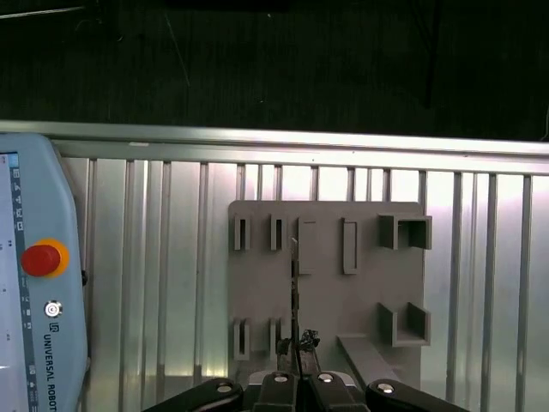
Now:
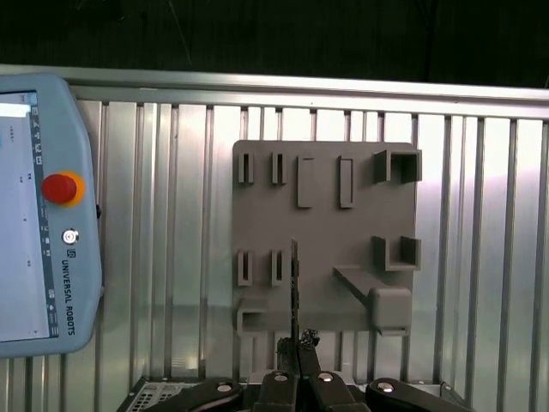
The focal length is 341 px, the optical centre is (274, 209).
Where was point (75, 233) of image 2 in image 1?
[59, 305]
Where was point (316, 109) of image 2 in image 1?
[317, 166]
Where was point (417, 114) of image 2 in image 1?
[425, 170]
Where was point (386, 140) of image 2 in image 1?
[392, 199]
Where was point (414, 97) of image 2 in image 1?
[422, 152]
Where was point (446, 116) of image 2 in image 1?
[456, 172]
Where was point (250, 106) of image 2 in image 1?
[247, 163]
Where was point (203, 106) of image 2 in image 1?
[197, 163]
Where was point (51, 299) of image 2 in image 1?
[32, 376]
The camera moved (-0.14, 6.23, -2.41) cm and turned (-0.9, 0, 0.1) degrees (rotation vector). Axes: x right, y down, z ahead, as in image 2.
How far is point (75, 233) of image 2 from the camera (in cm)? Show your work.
Match in image 1: (59, 305)
Lens distortion: small
With the camera's turn undone = (59, 305) rotated by (0.9, 0, -0.1) degrees = (60, 300)
Disparity in y = 300 - 233 = 67 px
Pixels from centre = 300 - 209 = 91 px
Depth = (focal length * move down - pixels from centre * move ahead) / disparity = (341 * 6.23 - 91 * (-2.41)) / 67 = (2124.43 - (-219.31)) / 67 = 2343.74 / 67 = 35.0 cm
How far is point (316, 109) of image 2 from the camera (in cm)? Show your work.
Match in image 1: (317, 166)
Lens distortion: small
With the camera's turn undone = (317, 166) rotated by (0.9, 0, -0.1) degrees = (317, 160)
Disparity in y = 160 - 109 = 51 px
Pixels from centre = 160 - 209 = -49 px
Depth = (focal length * move down - pixels from centre * move ahead) / disparity = (341 * 6.23 - (-49) * (-2.41)) / 51 = (2124.43 - 118.09) / 51 = 2006.34 / 51 = 39.3 cm
